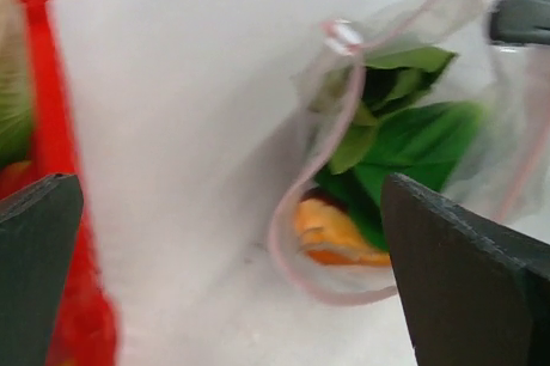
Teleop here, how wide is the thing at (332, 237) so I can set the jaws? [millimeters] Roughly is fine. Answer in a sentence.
A grasp on the thing at (332, 237) requires a jaw opening of about 34 mm.
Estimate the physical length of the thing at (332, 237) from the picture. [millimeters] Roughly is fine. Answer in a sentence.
Judging from the image, the thing at (332, 237) is about 52 mm long.
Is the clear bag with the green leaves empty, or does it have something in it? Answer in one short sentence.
The clear bag has something in it.
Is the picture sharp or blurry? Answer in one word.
Blurry
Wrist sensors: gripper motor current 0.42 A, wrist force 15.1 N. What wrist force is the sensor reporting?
15.1 N
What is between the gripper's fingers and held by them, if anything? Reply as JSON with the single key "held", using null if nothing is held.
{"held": null}
